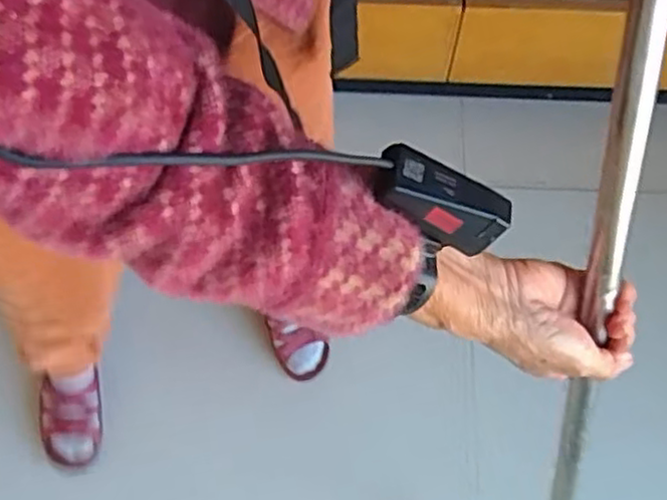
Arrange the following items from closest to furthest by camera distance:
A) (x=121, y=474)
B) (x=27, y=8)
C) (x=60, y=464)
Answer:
(x=27, y=8)
(x=60, y=464)
(x=121, y=474)

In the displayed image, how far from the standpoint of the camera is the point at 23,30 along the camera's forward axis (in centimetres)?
21.6

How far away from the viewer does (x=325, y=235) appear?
334 mm

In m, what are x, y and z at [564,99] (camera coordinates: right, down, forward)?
(0.416, -0.271, 1.287)

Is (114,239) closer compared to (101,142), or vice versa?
(101,142)

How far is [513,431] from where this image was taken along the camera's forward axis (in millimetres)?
1071

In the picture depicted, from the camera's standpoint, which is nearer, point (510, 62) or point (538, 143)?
point (510, 62)

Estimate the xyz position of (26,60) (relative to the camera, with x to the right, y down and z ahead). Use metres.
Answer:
(-0.095, -0.059, 0.220)

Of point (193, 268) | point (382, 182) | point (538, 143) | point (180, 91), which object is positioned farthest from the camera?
point (538, 143)

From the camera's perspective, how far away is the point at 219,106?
29.7cm

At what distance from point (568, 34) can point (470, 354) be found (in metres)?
0.499

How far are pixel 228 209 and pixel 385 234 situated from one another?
3.29 inches

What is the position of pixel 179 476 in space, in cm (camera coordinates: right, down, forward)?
(-25.1, 36.9, 116.1)

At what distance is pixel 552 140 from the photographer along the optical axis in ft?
4.275

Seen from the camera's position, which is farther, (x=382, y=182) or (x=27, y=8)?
(x=382, y=182)

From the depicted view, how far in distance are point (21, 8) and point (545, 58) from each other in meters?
0.968

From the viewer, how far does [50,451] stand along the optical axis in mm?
1029

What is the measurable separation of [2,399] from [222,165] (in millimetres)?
962

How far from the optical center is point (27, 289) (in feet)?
2.249

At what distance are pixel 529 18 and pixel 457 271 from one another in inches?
29.30

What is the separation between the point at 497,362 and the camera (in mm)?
1110

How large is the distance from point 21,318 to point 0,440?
14.24 inches

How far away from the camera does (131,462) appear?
1.150 m
